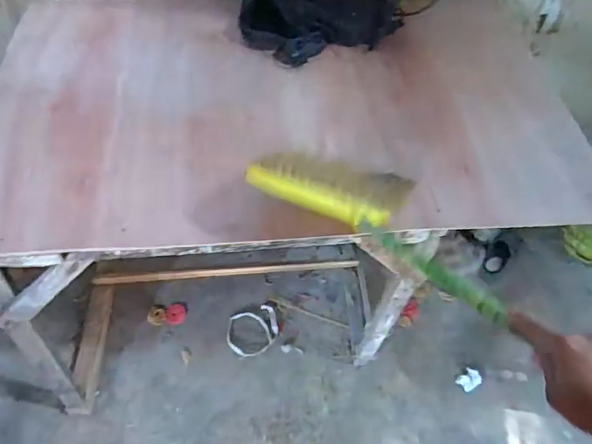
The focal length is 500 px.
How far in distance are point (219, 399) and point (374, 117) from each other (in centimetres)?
93.6

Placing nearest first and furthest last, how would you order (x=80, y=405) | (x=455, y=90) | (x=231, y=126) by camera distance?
(x=231, y=126) < (x=455, y=90) < (x=80, y=405)

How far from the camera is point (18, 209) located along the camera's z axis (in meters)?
0.883

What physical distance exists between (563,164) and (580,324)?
87.3cm

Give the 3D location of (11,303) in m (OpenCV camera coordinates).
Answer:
(-0.541, 0.156, 0.939)

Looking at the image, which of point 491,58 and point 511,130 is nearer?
point 511,130

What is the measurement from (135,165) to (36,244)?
228mm

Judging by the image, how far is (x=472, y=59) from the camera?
1.227 meters

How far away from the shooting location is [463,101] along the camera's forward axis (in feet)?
3.641

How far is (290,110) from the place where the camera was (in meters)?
1.080

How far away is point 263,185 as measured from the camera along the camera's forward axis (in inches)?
30.13

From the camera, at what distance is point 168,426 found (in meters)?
1.399

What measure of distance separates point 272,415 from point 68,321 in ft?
2.448

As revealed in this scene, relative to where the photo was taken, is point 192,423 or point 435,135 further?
point 192,423

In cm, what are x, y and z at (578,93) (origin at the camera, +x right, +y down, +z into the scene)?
(110.0, -49.9, 197.0)

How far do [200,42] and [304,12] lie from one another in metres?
0.266

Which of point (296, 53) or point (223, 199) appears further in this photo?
point (296, 53)

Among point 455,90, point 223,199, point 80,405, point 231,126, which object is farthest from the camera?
point 80,405

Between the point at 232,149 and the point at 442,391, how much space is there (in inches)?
39.63

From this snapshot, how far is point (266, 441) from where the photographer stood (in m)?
1.410

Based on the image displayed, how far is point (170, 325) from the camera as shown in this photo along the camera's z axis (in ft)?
5.238

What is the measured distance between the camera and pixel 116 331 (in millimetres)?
1546

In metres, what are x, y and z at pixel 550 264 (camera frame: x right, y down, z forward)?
(0.904, 0.151, 1.797)
